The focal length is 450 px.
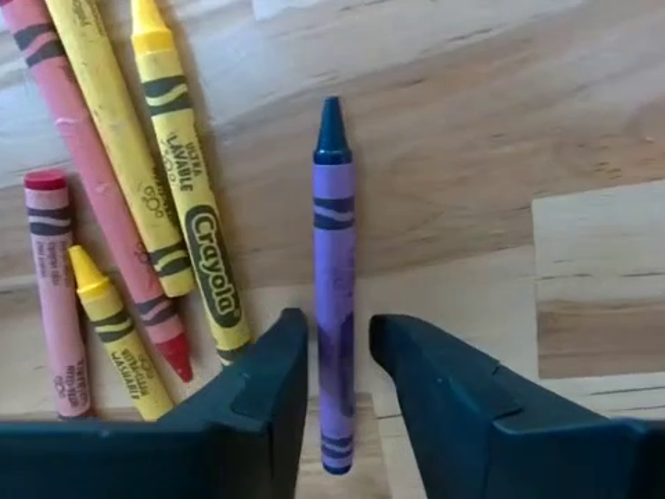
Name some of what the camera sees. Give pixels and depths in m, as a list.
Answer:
- purple crayon [334,264]: 0.093 m

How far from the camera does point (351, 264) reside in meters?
0.095

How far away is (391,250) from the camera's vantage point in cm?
9.8

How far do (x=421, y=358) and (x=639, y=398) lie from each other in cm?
5.7

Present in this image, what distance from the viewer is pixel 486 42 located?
8.1 cm

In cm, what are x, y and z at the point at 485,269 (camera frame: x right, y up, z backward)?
(3.2, -0.4, -9.6)

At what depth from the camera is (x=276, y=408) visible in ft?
0.200

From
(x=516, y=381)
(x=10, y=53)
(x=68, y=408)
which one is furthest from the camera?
(x=68, y=408)

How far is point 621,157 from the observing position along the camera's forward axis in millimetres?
85

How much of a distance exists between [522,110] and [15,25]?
0.332 feet

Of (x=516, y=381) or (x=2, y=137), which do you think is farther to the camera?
(x=2, y=137)

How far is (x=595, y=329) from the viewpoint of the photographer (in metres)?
0.098

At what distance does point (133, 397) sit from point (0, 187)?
0.062m

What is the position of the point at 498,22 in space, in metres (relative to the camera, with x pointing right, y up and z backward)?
(0.029, 0.040, -0.079)

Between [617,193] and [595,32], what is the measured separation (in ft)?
0.096

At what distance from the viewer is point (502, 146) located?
0.285ft

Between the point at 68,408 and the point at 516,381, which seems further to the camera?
the point at 68,408

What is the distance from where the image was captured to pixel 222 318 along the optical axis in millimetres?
101
